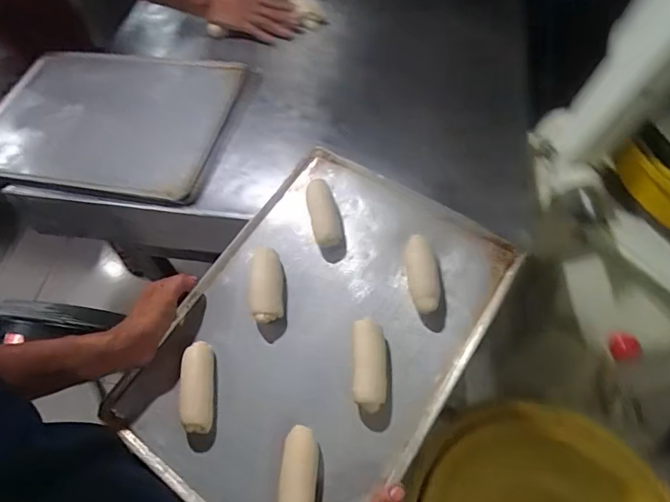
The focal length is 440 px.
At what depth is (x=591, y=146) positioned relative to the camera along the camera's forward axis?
613 millimetres

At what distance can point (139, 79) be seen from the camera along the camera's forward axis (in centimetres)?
77.3

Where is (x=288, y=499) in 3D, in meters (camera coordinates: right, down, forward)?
(-0.046, 0.247, 0.436)

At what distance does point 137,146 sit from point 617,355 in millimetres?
822

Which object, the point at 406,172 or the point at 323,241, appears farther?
the point at 406,172

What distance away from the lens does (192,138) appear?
75.0cm

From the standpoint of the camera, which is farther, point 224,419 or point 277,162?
point 277,162

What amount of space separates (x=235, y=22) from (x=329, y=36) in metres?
0.185

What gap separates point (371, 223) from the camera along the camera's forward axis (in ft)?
1.885

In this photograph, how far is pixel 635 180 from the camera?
1.965 ft

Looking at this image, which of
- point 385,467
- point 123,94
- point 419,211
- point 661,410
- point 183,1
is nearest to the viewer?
point 385,467

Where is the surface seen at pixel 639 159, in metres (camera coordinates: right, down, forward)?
(0.401, -0.121, 0.579)

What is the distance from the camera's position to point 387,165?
734 millimetres

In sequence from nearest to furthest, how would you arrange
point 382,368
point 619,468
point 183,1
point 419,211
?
point 382,368 < point 419,211 < point 619,468 < point 183,1

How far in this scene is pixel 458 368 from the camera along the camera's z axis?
1.616 ft

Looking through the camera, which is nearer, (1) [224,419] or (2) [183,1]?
(1) [224,419]

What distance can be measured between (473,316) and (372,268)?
0.440 ft

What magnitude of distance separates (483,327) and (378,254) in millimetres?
152

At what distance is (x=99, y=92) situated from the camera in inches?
29.58

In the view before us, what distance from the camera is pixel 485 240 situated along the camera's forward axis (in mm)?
542

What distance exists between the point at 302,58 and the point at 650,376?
80.7 centimetres

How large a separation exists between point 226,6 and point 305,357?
70.3 centimetres

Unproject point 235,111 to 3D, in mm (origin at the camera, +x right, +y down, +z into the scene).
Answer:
(-176, -247, 778)
